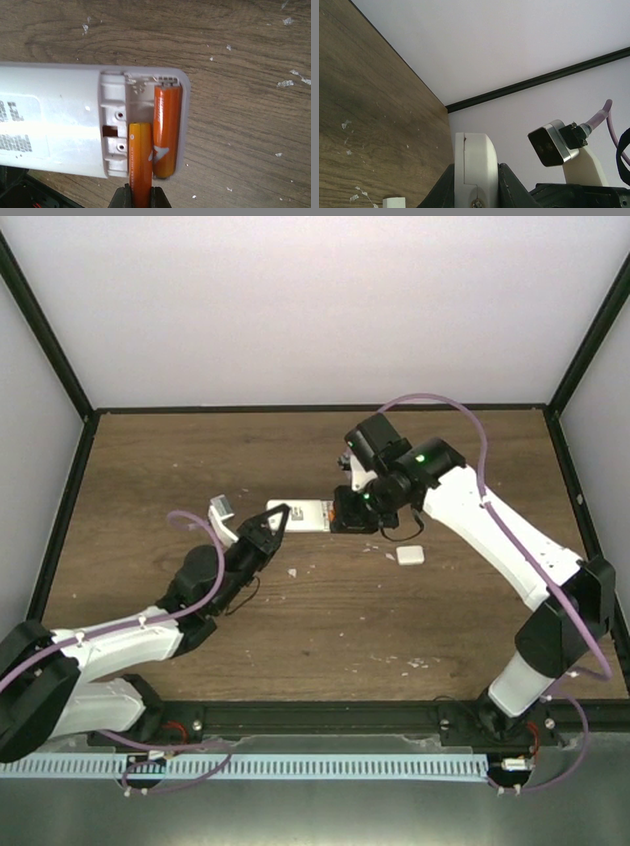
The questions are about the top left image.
* **the remote control at (43, 125) vertical offset from gripper line, tool frame:** Up by 33 mm
* **claw tip to the shiny silvery label at (6, 128) distance:** 75 mm
* **the remote control at (43, 125) z-depth:** 91 mm
* **the remote control at (43, 125) left-right relation to gripper:** Left
